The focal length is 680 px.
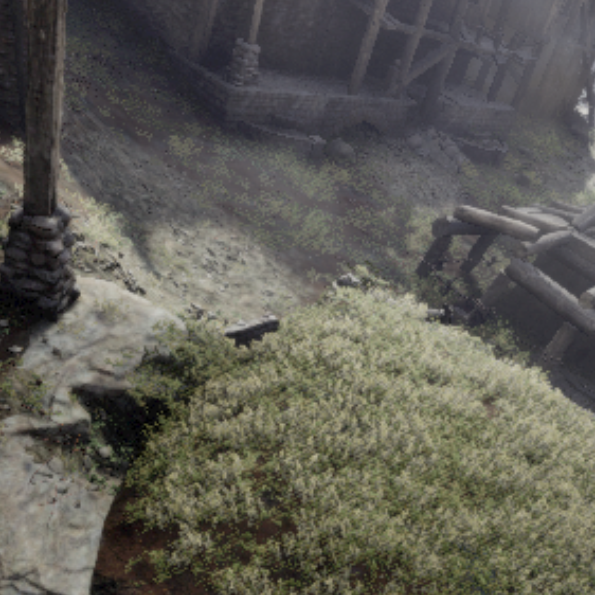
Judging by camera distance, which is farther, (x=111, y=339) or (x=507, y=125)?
(x=507, y=125)

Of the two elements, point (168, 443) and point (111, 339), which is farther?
point (111, 339)

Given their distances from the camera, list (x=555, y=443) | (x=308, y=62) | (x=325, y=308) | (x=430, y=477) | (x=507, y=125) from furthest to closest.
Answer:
(x=507, y=125) > (x=308, y=62) > (x=325, y=308) > (x=555, y=443) > (x=430, y=477)

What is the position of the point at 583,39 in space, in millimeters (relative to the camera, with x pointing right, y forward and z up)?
(15650, 36207, 13920)

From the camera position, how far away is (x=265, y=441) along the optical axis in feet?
25.0

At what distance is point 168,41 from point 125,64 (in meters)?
1.77

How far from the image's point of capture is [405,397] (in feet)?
27.9

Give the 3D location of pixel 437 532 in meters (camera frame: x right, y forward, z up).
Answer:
(1.45, 6.65, -2.43)

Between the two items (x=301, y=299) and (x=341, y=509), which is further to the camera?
(x=301, y=299)

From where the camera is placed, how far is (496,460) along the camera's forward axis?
25.2ft

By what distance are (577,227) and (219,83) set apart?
11307 mm

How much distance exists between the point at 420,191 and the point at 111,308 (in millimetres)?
16425

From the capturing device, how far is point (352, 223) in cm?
2042

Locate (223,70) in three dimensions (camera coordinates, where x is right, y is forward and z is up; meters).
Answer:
(-2.14, 22.87, 7.08)

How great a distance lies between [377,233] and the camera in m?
20.4

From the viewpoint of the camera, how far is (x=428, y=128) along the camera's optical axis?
28.1 metres

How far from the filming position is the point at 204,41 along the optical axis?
872 inches

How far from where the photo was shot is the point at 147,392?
28.1ft

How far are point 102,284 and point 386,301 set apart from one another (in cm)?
436

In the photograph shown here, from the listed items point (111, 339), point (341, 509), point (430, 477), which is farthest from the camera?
point (111, 339)

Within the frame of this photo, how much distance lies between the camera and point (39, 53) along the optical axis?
7.88 metres

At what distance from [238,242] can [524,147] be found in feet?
65.0

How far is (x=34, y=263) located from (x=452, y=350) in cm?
579
